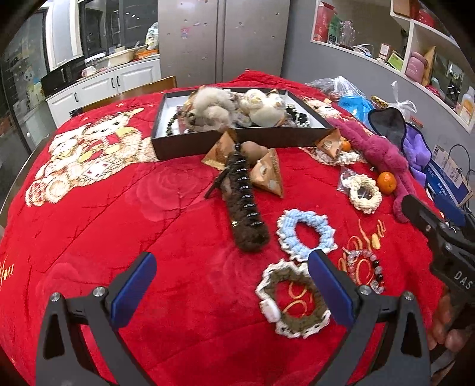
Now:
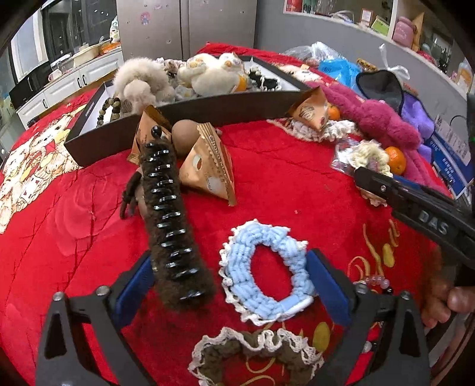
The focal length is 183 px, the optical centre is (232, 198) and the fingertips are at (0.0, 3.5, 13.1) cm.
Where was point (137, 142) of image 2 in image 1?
[216, 150]
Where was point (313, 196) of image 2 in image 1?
[328, 198]
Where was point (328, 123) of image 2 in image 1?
[341, 153]
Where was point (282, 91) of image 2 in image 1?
[312, 127]
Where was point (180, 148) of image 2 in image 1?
[248, 159]
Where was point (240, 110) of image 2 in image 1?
[283, 139]
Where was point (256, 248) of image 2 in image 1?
[298, 221]
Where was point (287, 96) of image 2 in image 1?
[315, 132]
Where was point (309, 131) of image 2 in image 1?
[327, 157]
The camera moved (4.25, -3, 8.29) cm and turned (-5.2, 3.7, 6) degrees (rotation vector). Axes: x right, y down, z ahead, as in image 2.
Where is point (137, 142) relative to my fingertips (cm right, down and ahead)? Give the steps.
Match in image 1: (216, 150)
Lens distortion: too large to triangulate
Depth by eye ≈ 14.4 cm
Right of the camera ≈ -8.7 cm
Down from the camera ≈ -5.1 cm
From the fingertips = (right, down, depth) − fingertips = (-8.7, -5.1, 14.4) − (0.0, 3.5, 13.1) = (-8.7, -8.6, 1.3) cm
Would the fingertips close on that exact spot? no
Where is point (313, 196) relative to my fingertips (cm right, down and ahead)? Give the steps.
Match in image 1: (328, 198)
Lens distortion: significant, but it mostly cancels in the depth
Corrected for the turn = (328, 198) rotated by (5.2, -3.7, -6) degrees = (313, 172)
Shift in y = 172 − 196 = -24 px
Pixels from centre = 172 − 198 = -26 px
Depth = (focal length × move down − pixels from centre × move ahead) / shift = (183 × (-3) − (-26) × 8.29) / (-24) = (-549 − (-215.54)) / (-24) = -333.46 / (-24) = 13.9 cm
Right of the camera ≈ 6.6 cm
Down from the camera ≈ -0.2 cm
From the fingertips = (right, down, depth) − fingertips = (6.6, -0.2, 13.9) − (0.0, 3.5, 13.1) = (6.6, -3.7, 0.8) cm
Would the fingertips close on that exact spot? no
